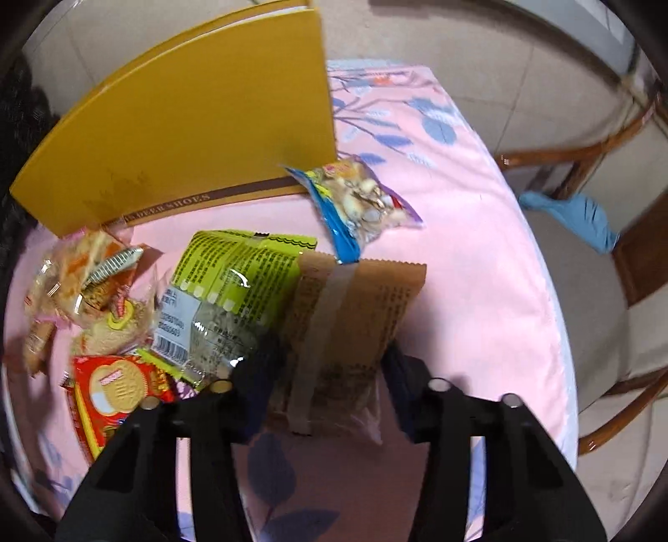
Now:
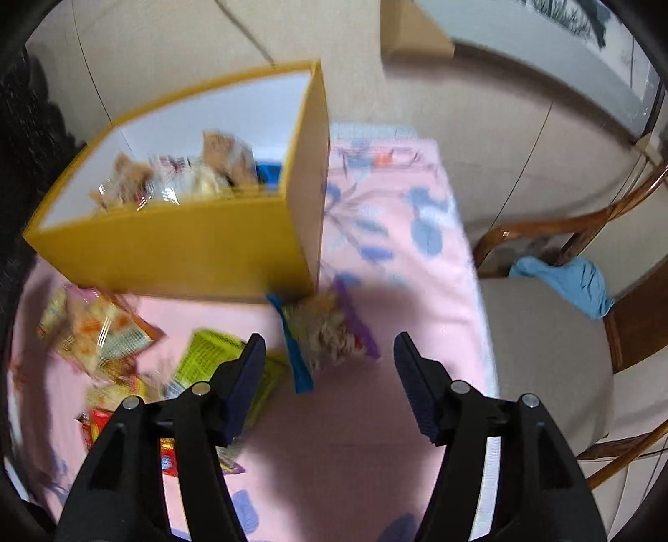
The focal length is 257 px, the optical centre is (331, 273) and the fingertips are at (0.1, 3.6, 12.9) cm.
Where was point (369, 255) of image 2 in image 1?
[385, 143]
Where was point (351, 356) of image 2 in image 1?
[393, 218]
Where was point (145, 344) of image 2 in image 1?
[136, 257]
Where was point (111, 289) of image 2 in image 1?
[101, 222]
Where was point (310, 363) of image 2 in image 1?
[350, 222]
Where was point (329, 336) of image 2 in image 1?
[365, 194]
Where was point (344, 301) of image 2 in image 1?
[369, 173]
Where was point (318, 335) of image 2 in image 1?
[352, 194]
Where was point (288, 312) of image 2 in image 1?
[314, 175]
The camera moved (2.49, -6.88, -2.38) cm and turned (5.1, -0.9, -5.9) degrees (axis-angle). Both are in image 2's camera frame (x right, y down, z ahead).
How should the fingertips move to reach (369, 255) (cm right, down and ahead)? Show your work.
Same point in image 1: (385, 143)
Lens distortion: too large to triangulate
Estimated depth: about 21.6 cm
Right of the camera = (x - centre x) * depth / focal length = (369 - 331) * 21.6 / 257 = 3.2 cm
Down from the camera = (y - centre y) * depth / focal length = (255 - 273) * 21.6 / 257 = -1.5 cm
From the fingertips = (right, down, depth) - fingertips = (3.2, -1.5, 21.6) - (0.1, 3.6, 12.9) = (3.1, -5.1, 8.7) cm
Between the fingers? no
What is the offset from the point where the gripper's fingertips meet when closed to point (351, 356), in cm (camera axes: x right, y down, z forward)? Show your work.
Same point in image 1: (393, 218)
Lens distortion: small
Without the rotation = (393, 218) rotated by (-5.1, 0.9, 5.9) degrees = (401, 248)
Shift in y = 248 - 356 = -108 px
Pixels from centre = 248 - 273 = -25 px
Depth = (focal length * move down - pixels from centre * move ahead) / shift = (257 * (-6.88) - (-25) * (-2.38)) / (-108) = (-1768.16 - 59.5) / (-108) = -1827.66 / (-108) = 16.9 cm
Right of the camera: about 1.3 cm
Down from the camera: about 5.7 cm
From the fingertips = (right, down, depth) - fingertips = (1.3, 5.7, 16.9) - (0.1, 3.6, 12.9) = (1.2, 2.1, 4.0) cm
Between the fingers? no
